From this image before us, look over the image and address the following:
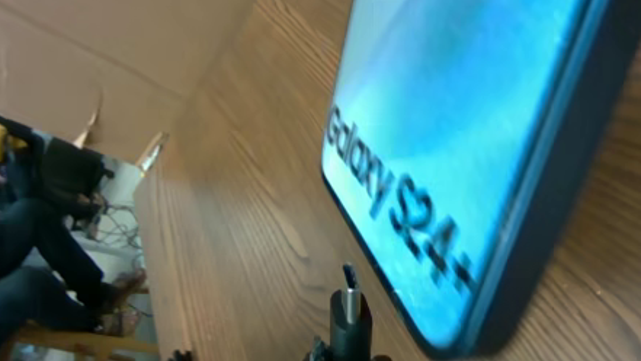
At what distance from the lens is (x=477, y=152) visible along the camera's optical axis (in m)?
0.06

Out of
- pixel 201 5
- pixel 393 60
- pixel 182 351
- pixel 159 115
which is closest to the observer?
pixel 393 60

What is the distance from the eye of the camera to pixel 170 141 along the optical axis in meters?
0.82

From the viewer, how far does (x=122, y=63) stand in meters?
0.75

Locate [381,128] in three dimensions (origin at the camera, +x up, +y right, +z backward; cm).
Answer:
(0.9, 1.1, -8.7)

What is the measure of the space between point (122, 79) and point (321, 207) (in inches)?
18.28

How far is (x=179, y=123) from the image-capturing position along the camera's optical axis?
82.4 centimetres

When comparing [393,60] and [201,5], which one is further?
[201,5]

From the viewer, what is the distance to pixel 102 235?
3482 millimetres

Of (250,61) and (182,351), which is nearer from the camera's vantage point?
(182,351)

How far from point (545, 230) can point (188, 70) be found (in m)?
0.80

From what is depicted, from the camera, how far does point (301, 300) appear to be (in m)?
0.44

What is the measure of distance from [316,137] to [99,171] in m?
3.59

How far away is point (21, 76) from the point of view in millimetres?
715

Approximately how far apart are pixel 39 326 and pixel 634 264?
79.68 inches

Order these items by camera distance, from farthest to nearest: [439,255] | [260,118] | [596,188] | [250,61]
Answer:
[250,61]
[260,118]
[596,188]
[439,255]

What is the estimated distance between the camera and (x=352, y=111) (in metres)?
0.10

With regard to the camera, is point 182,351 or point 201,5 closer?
point 182,351

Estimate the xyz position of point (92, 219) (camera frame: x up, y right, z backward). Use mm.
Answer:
(-289, -1666, -3610)

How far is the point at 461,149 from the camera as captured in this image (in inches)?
2.44

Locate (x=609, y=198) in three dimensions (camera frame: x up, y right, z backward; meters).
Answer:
(-0.011, 0.175, -0.268)

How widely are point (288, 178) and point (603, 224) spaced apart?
1.091 ft

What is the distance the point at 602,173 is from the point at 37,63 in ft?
2.42
